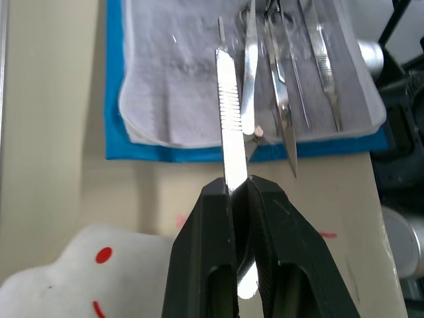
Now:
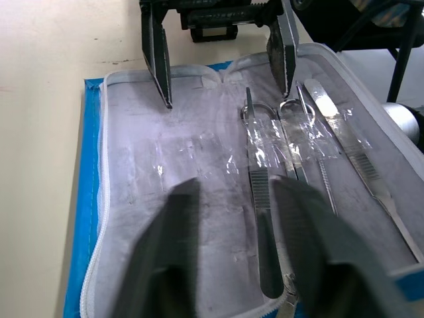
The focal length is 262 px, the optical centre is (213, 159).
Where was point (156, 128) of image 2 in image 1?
[172, 5]
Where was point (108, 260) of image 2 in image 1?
[131, 92]
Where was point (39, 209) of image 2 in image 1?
[69, 48]
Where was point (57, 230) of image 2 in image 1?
[86, 67]
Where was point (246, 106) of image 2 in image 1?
[250, 4]
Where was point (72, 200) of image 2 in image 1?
[98, 47]
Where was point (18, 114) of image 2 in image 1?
out of view
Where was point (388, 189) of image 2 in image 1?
[336, 89]
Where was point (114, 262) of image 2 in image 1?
[135, 94]
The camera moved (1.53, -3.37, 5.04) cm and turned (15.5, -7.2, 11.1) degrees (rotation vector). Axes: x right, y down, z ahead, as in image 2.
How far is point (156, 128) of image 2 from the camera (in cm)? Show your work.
In image 1: (172, 5)
Lens distortion: small
With the camera's turn undone = (172, 5) rotated by (-15.5, 7.2, -11.1) degrees = (189, 97)
Parallax in x = 189 − 156 = 33 px
Pixels from centre = 189 − 213 = -24 px
Depth = (focal length × move right − pixels from centre × move ahead) ÷ parallax = (262 × 1.53 − (-24) × 5.04) ÷ 33 = (400.86 − (-120.96)) ÷ 33 = 521.82 ÷ 33 = 15.8 cm
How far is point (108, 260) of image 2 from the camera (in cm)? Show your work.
In image 1: (131, 92)
Lens distortion: small
With the camera's turn undone = (131, 92) rotated by (-15.5, 7.2, -11.1) degrees = (163, 178)
Parallax in y = 178 − 260 = -82 px
Pixels from centre = 178 − 159 = 19 px
Depth = (focal length × move down − pixels from centre × move ahead) ÷ parallax = (262 × (-3.37) − 19 × 5.04) ÷ (-82) = (-882.94 − 95.76) ÷ (-82) = -978.7 ÷ (-82) = 11.9 cm
